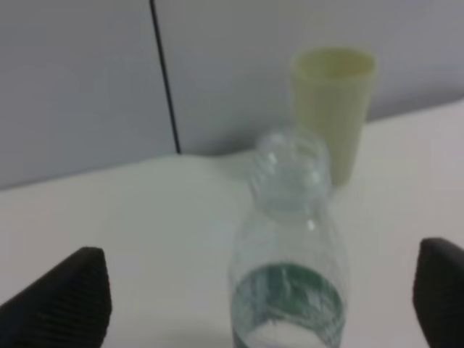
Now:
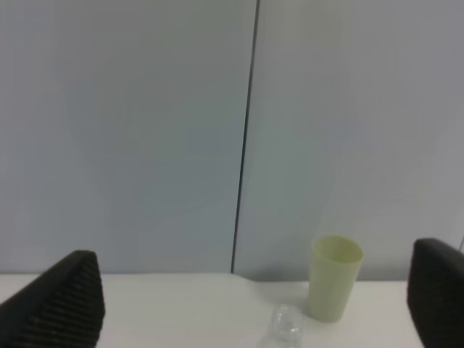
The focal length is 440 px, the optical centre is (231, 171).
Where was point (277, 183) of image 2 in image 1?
out of view
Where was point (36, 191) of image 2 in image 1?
out of view
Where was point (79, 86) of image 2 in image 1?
out of view
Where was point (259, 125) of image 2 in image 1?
out of view
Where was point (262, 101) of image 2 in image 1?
out of view
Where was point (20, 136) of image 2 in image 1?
out of view
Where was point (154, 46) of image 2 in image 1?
out of view
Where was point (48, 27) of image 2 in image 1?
out of view
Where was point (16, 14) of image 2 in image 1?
out of view
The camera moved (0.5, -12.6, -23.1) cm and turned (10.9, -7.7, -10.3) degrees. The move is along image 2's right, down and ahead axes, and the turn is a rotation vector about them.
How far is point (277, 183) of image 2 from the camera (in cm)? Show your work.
Match in image 1: out of view, so can't triangulate
Depth ≈ 63.7 cm
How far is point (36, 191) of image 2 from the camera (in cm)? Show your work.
Match in image 1: out of view, so can't triangulate
Depth ≈ 60.9 cm
